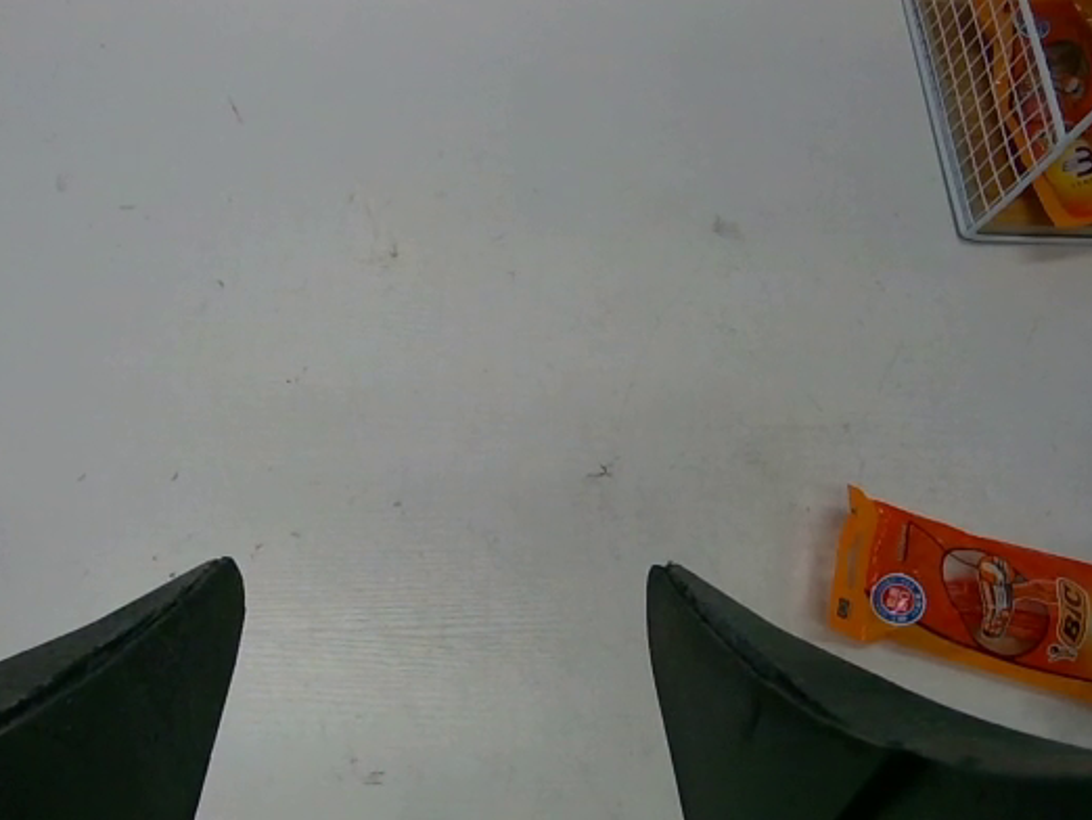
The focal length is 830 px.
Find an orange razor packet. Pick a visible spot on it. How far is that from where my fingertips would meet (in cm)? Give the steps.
Where the fingertips would meet: at (446, 577), depth: about 14.9 cm
Orange razor packet: at (1034, 618), depth: about 39.2 cm
Forward = object depth - fingertip depth = 39.2 - 14.9 = 24.3 cm
Right of the fingertips: about 27.5 cm
Down from the fingertips: about 4.8 cm
Straight-line distance = sqrt(forward^2 + right^2 + down^2) = sqrt(24.3^2 + 27.5^2 + 4.8^2) = 37.0 cm
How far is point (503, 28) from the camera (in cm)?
51.1
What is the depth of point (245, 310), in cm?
44.1
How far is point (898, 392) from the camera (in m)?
0.452
